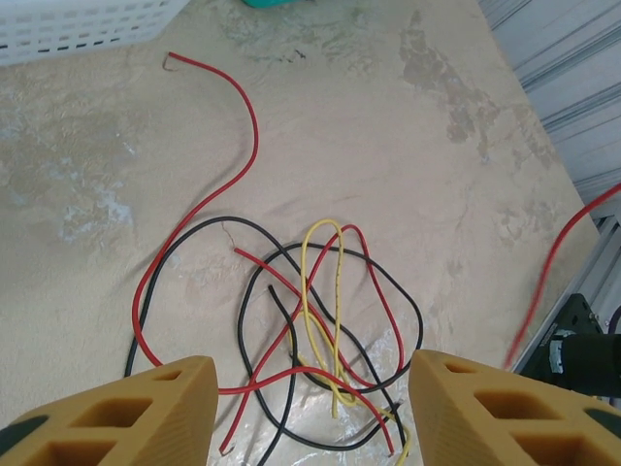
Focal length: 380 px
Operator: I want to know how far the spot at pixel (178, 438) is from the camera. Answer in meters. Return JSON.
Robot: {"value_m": 0.071}
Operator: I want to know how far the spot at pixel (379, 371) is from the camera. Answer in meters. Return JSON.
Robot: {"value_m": 0.306}
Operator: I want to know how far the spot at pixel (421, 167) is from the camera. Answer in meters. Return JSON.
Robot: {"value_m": 0.393}
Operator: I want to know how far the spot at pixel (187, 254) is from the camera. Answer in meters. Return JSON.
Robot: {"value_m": 0.253}
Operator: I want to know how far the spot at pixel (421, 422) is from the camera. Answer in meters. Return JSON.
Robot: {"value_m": 0.085}
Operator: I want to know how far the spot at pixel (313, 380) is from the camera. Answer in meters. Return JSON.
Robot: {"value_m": 0.268}
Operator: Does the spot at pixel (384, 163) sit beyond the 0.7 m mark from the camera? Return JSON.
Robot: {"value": false}
